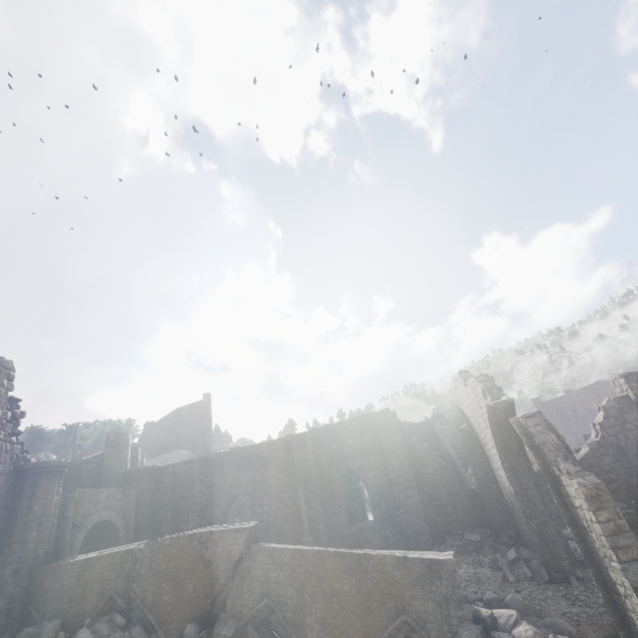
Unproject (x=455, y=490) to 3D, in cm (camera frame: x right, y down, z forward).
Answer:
(758, 959, 1778)

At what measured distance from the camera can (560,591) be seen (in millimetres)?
9797

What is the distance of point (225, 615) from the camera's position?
9.71m

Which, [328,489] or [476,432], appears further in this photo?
[328,489]

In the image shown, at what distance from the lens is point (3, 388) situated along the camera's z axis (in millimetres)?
13766

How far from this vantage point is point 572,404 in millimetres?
52969

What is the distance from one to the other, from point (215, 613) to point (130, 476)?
45.1 feet

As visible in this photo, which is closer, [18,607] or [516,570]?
[516,570]

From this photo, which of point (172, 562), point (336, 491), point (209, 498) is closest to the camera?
point (172, 562)

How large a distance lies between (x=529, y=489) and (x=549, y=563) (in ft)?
7.24

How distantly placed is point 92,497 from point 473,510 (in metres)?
20.3

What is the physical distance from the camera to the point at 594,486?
780 centimetres

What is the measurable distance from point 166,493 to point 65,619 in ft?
29.9

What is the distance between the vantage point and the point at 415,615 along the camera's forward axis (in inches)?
334

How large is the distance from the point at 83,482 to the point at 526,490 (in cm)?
2419

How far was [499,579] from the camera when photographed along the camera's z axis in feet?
36.3

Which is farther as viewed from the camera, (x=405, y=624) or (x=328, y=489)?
(x=328, y=489)

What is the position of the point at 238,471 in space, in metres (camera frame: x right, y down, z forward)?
(-5.20, 9.84, 20.66)

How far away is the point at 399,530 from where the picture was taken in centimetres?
1752

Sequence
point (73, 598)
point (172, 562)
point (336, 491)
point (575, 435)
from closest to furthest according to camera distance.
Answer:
1. point (172, 562)
2. point (73, 598)
3. point (336, 491)
4. point (575, 435)

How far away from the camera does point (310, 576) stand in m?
9.48

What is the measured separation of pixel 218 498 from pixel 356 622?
13.9 m

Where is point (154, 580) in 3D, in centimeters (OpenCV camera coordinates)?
(-561, 890, 1084)
